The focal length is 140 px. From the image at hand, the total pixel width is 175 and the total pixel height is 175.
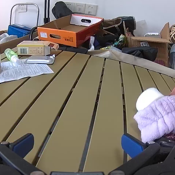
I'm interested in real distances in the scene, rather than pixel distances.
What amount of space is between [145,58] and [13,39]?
2.665 ft

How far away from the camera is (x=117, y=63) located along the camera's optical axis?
20.52 inches

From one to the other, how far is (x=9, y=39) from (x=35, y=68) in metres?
0.576

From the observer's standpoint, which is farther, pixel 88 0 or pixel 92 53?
pixel 88 0

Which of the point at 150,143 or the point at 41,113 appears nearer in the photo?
the point at 150,143

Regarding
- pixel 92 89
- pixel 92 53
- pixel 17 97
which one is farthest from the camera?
pixel 92 53

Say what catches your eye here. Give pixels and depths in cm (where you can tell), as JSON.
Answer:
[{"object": "orange cardboard tray", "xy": [69, 31]}, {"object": "printed leaflet", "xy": [18, 73], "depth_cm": 34.3}, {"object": "silver foil pack", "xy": [40, 59], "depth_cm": 42.3}, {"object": "yellow carton", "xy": [35, 48], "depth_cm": 45.7}, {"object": "small green bottle", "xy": [11, 55], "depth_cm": 40.0}, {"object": "olive slatted table", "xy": [46, 106], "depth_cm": 24.9}]

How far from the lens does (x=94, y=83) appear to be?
35.3 centimetres

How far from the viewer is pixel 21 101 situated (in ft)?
0.826

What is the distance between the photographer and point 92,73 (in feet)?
1.326

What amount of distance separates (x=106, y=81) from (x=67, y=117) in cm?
18.0

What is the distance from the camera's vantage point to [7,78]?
316 millimetres

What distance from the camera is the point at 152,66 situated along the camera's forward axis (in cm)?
55.5

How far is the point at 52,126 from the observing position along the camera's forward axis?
0.212 m

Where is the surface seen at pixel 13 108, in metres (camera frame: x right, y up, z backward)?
(-0.139, -0.037, -0.229)

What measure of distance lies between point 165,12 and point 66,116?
1089 mm

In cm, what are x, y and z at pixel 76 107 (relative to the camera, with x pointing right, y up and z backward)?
(-2.2, -3.8, -26.1)

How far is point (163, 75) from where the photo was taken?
0.508m
